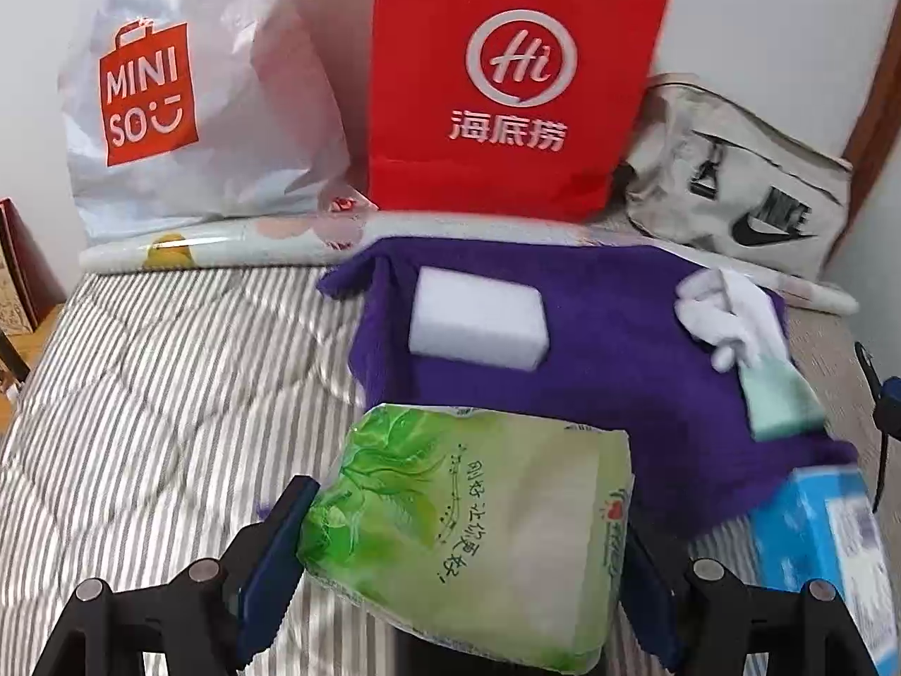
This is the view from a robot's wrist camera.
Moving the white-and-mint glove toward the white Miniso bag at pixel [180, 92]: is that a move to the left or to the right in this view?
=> left
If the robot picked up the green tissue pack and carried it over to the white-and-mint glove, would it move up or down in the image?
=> up
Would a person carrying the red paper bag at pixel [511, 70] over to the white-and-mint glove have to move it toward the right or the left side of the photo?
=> right
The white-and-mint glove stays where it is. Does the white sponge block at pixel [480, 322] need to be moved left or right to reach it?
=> right
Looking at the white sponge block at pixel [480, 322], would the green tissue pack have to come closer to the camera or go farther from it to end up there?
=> farther
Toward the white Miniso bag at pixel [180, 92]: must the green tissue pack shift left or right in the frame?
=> left
